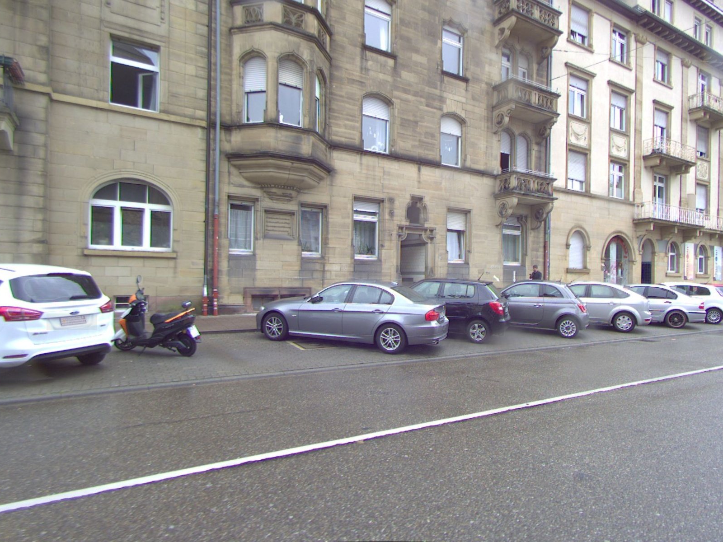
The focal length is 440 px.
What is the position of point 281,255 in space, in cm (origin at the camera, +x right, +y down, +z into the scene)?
(-255, -48, 1443)

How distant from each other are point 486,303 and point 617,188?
59.7 ft

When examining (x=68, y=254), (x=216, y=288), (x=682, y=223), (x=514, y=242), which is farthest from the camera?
(x=682, y=223)

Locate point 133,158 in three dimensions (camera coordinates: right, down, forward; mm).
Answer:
(-6149, -2921, 12489)

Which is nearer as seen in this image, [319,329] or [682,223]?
[319,329]

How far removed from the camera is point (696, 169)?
27.8 metres

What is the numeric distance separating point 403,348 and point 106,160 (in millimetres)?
9187

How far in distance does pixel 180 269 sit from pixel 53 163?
3.86 meters

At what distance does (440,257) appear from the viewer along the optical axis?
17.5 m

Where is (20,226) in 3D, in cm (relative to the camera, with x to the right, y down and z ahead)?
(-801, -100, 1099)

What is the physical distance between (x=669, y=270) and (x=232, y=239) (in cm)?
2549

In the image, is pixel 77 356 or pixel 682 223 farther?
pixel 682 223

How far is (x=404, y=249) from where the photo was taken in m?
18.8

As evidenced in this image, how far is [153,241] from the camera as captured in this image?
13.0m

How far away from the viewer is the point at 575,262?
21977 millimetres

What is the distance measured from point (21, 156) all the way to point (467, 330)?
11.4 metres

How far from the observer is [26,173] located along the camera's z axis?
1104 centimetres

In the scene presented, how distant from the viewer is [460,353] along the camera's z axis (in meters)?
9.07

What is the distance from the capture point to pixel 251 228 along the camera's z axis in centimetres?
1411

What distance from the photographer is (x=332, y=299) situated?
952 cm

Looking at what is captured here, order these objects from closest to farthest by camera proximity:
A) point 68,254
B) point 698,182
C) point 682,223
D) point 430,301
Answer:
point 430,301 < point 68,254 < point 682,223 < point 698,182

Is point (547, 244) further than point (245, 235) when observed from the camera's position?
Yes

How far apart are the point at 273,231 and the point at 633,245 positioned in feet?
67.3
